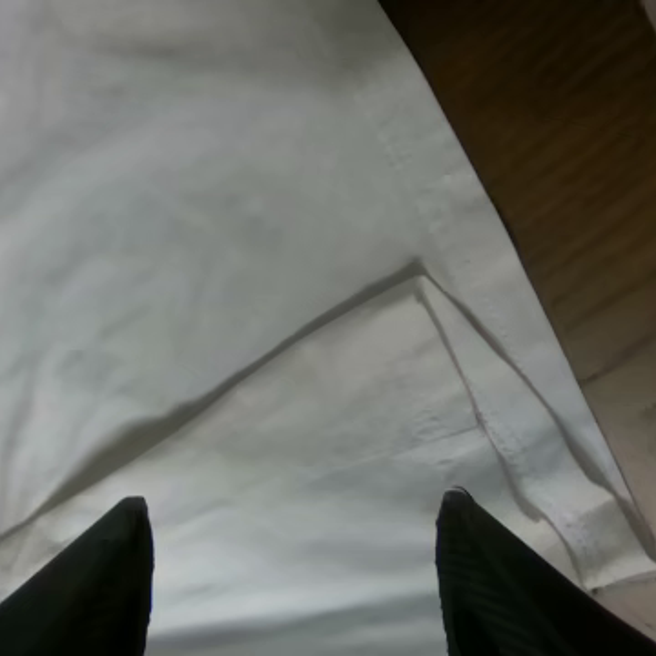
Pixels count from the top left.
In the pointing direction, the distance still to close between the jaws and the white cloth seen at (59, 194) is 14.4 cm.
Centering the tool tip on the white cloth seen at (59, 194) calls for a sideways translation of 8.5 cm left.
